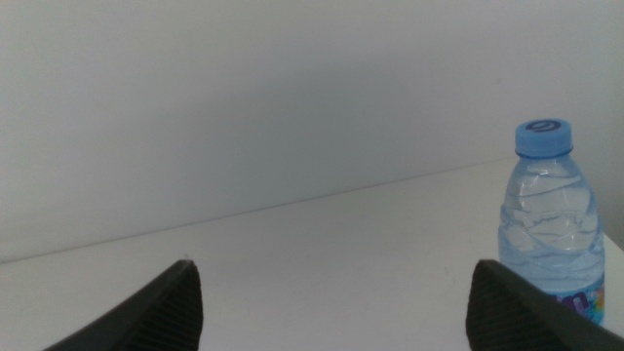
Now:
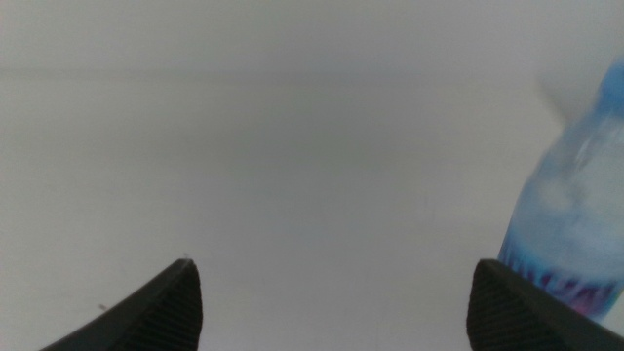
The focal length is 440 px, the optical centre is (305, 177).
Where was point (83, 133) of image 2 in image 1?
[157, 269]
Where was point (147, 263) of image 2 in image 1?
out of view
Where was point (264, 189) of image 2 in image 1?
[311, 283]
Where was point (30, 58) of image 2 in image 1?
[107, 219]
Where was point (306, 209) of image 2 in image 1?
[349, 291]
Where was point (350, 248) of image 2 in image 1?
[392, 315]
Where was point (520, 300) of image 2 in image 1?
on the gripper
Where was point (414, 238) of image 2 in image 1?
[445, 296]
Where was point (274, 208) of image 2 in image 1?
[322, 296]
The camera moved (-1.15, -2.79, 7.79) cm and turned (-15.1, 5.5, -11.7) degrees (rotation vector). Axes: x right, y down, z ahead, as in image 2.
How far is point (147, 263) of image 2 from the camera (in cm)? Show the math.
Match in image 1: out of view, so can't triangulate
Estimated depth ≈ 31.7 cm
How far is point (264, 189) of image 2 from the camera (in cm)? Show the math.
Match in image 1: (311, 283)
Lens distortion: small
Corrected for the turn = (311, 283) rotated by (15.1, -5.5, 11.7) degrees = (260, 161)
Disparity in y = 161 - 189 = -28 px
Pixels from centre = 161 - 177 = -16 px
Depth = (focal length · move down - pixels from centre · move ahead) / disparity = (440 · (-2.79) - (-16) · 7.79) / (-28) = (-1227.6 - (-124.64)) / (-28) = -1102.96 / (-28) = 39.4 cm
